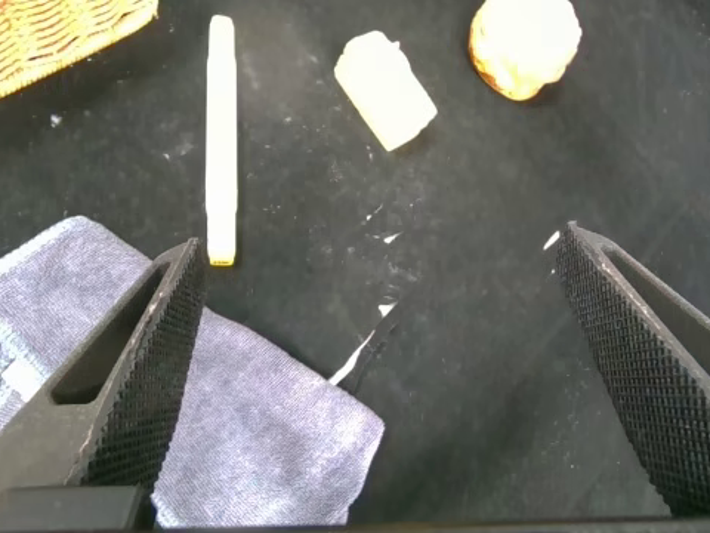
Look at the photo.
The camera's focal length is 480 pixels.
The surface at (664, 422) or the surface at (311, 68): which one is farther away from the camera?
The surface at (311, 68).
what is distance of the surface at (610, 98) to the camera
~41.9 cm.
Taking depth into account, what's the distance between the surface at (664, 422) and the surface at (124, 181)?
~25.1 cm.
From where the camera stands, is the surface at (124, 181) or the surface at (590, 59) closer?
The surface at (124, 181).
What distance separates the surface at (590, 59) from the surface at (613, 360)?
~41.2 cm.
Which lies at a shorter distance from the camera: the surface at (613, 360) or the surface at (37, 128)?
The surface at (613, 360).
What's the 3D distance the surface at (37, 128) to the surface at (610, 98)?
~43.2 cm.
